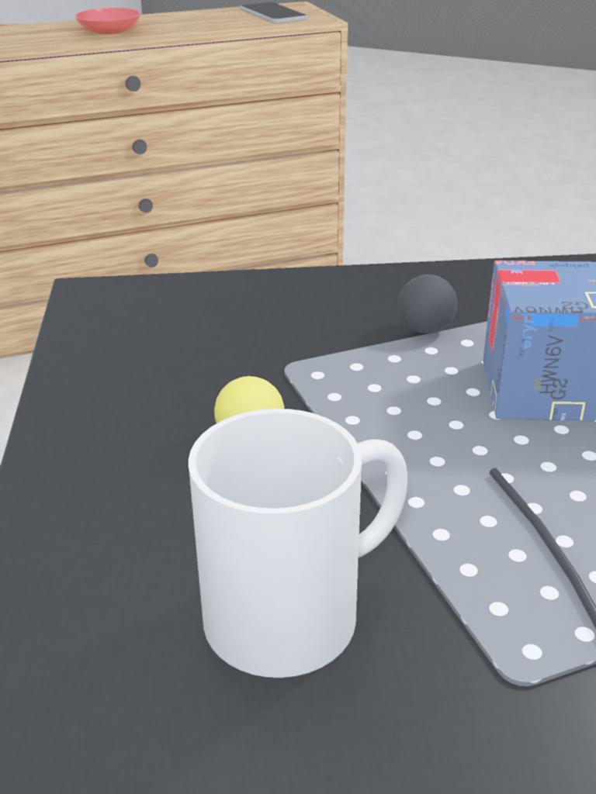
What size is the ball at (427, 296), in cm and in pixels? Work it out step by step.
Real size ≈ 4.2 cm
Opposite edges: (427, 274), (427, 333)
Size in the image = 333 - 274 = 59 px
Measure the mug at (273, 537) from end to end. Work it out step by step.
Real size ≈ 12.3 cm
Opposite edges: (226, 662), (320, 416)
Size in the image = √((320 - 226)² + (662 - 416)²) = 263 px
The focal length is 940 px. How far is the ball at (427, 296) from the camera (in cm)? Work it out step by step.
Distance = focal length × real size / size in the image = 940 × 4.2 / 59 = 66.9 cm
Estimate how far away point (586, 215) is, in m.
2.465
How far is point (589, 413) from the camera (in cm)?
59.3
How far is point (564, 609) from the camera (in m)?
0.461
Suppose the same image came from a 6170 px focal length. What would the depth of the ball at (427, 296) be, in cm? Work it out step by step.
Distance = focal length × real size / size in the image = 6170 × 4.2 / 59 = 439.2 cm
